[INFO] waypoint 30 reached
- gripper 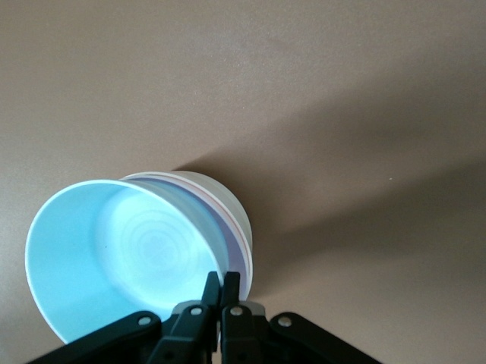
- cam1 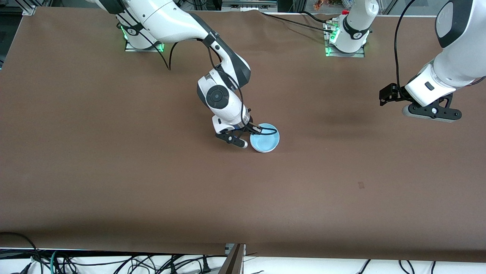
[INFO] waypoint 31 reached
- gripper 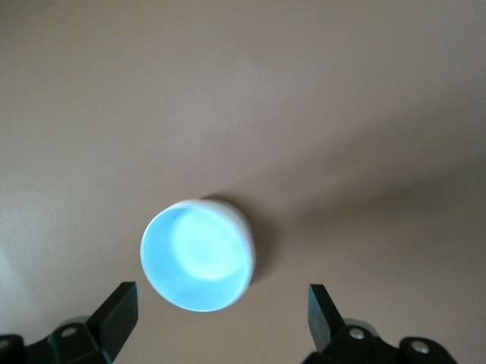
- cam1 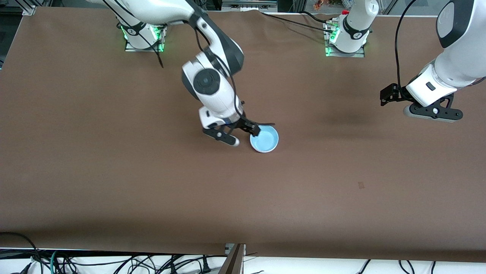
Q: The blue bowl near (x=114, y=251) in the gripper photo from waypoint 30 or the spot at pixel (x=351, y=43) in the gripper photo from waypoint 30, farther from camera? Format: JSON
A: {"result": "blue bowl near (x=114, y=251) in the gripper photo from waypoint 30"}
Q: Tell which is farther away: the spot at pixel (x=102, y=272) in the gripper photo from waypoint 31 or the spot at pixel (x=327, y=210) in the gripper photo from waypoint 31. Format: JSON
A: {"result": "spot at pixel (x=102, y=272) in the gripper photo from waypoint 31"}
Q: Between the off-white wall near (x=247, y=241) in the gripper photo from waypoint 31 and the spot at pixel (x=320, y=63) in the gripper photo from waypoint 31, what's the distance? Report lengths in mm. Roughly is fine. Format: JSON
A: {"result_mm": 196}
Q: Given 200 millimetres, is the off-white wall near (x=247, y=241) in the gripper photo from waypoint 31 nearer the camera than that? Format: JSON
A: {"result": false}
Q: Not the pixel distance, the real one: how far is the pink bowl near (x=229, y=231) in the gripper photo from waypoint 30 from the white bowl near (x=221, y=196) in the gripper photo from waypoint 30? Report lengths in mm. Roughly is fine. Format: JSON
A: {"result_mm": 31}
